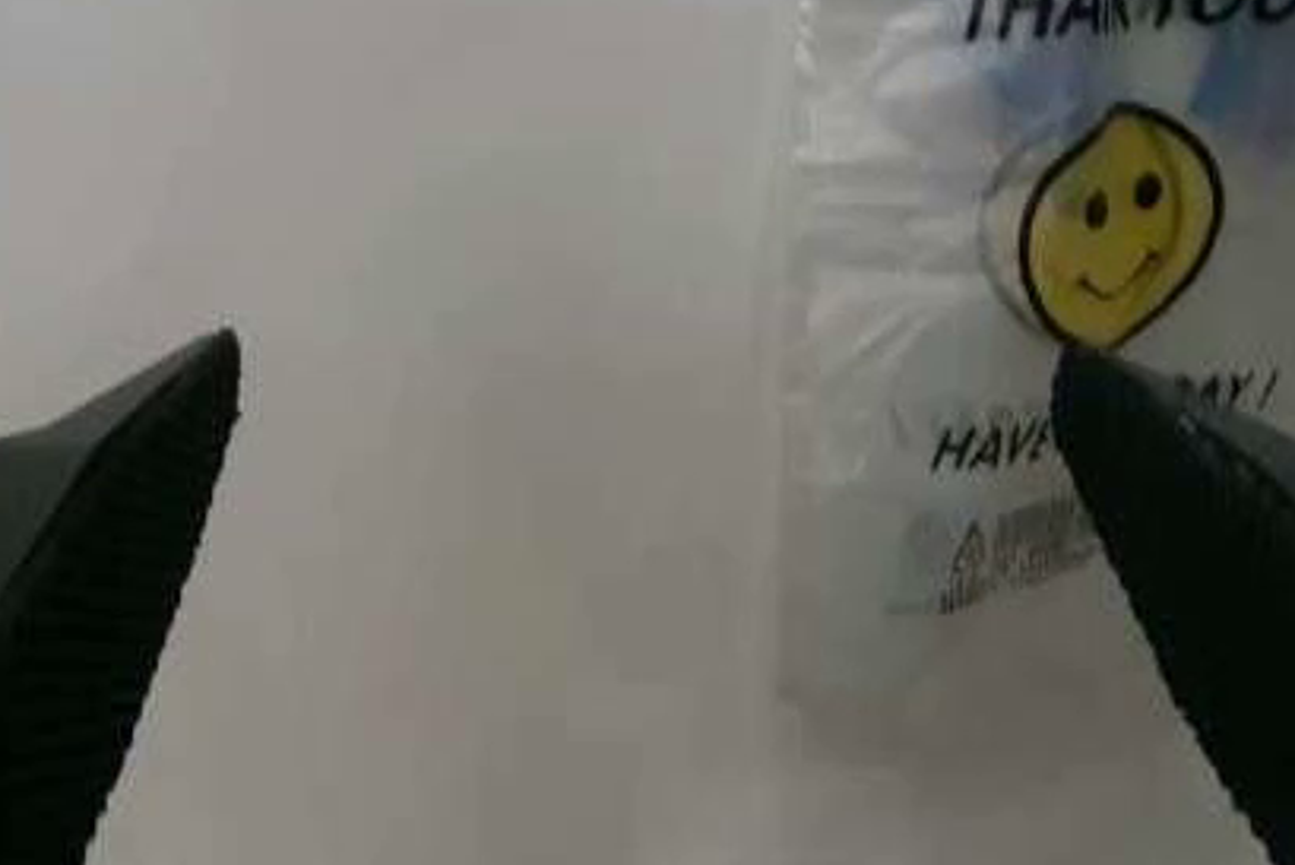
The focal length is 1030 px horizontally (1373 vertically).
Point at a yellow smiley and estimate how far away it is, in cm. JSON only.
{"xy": [1119, 232], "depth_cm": 47.4}
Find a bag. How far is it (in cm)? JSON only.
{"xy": [1112, 109], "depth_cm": 46.9}
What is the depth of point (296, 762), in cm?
54.5
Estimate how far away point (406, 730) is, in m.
0.54
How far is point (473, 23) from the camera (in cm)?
47.0
